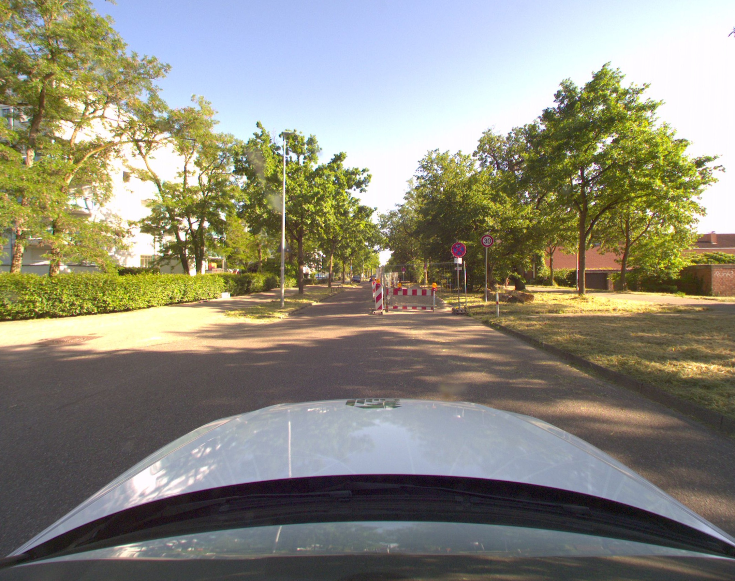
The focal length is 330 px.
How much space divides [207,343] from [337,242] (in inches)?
1157

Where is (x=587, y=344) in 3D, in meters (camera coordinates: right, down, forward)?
(4.26, 1.02, 6.47)

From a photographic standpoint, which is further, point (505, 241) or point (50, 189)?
point (505, 241)

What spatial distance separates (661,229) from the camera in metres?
23.6

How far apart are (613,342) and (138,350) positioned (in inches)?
398

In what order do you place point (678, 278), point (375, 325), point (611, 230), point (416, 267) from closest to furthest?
point (375, 325) < point (678, 278) < point (611, 230) < point (416, 267)

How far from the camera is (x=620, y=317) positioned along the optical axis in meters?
10.0

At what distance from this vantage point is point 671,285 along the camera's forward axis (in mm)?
22904

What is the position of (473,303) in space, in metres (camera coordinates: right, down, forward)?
(4.88, 0.58, 15.32)

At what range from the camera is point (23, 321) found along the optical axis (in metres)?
11.4

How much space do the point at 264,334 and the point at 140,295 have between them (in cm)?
821

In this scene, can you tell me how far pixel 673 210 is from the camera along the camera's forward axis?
15660 millimetres

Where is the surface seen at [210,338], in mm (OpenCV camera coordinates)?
(-4273, 1279, 9060)

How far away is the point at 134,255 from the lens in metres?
33.1

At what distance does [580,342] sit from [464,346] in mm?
2204

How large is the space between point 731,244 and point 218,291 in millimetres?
77109

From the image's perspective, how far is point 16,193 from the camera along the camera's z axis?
15.0m

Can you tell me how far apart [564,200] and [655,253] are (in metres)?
11.9

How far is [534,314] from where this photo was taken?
12513mm

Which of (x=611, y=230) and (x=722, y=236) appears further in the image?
(x=722, y=236)

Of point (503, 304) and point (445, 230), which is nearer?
point (503, 304)

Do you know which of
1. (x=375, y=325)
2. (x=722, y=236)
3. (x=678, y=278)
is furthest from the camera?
(x=722, y=236)

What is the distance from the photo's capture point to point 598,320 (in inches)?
375
